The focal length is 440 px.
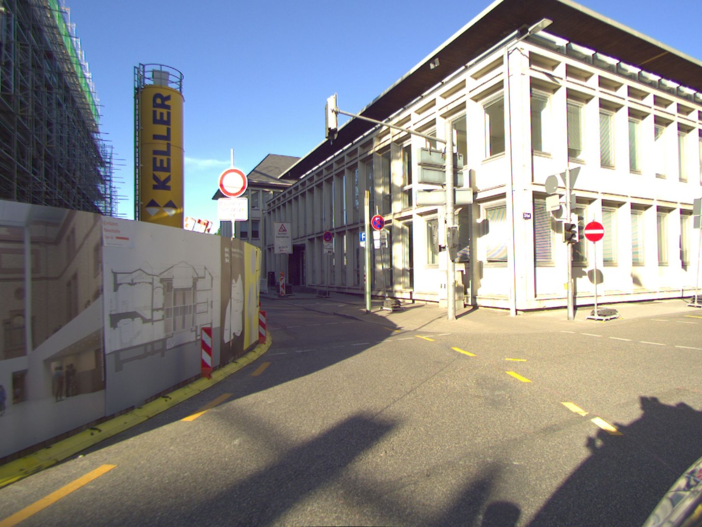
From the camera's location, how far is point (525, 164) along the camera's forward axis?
14.1 metres

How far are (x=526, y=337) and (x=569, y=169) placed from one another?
19.4ft

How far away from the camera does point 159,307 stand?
5.23 m

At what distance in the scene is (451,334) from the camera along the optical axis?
10607 mm

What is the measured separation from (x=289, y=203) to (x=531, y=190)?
27.9 meters

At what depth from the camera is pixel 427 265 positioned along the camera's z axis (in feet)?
63.8

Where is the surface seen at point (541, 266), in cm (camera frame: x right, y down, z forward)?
(646, 11, 1485)

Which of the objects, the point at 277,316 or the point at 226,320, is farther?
the point at 277,316

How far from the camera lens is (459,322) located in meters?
12.8

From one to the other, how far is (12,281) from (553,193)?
50.7 ft

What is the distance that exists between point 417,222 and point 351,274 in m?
8.07

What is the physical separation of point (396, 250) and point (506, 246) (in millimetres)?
7095

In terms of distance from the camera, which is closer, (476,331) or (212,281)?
(212,281)

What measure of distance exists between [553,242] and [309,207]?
21673mm

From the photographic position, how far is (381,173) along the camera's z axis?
2338 centimetres

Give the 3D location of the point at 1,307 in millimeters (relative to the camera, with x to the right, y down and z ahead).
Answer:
(-2777, 337, 3440)

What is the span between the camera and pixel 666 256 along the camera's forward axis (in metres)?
19.3

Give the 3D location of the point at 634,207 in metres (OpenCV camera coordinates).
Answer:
(11.19, -2.14, 17.28)

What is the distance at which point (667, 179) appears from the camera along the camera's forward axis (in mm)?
19067

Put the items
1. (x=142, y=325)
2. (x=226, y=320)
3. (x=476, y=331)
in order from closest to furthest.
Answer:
(x=142, y=325), (x=226, y=320), (x=476, y=331)

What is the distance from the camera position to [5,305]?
136 inches

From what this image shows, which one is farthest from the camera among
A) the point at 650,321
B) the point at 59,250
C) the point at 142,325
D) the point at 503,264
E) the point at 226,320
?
the point at 503,264
